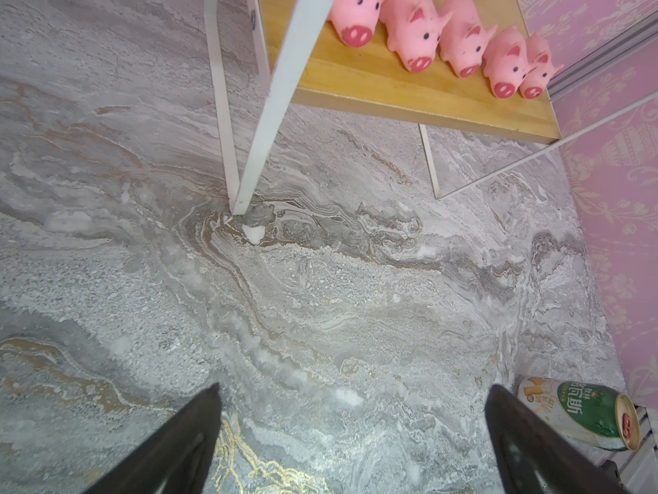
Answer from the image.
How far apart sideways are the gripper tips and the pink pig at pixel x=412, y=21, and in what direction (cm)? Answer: right: 3.3 cm
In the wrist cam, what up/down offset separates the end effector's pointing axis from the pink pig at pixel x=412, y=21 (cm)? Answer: up: 12.1 cm
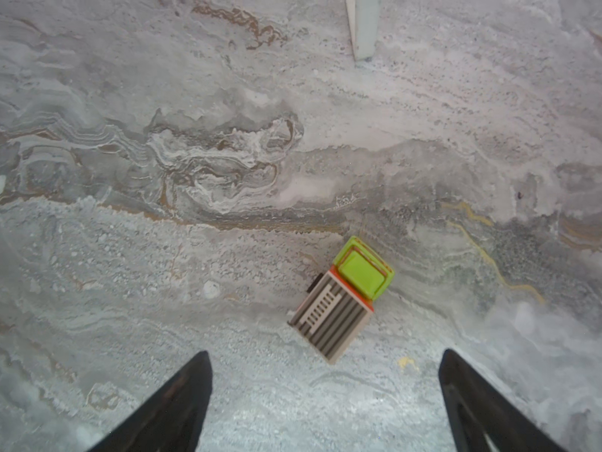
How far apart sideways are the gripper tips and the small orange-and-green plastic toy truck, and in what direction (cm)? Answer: right: 0.4 cm
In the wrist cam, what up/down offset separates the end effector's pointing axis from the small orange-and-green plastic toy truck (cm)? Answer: up: 0.3 cm
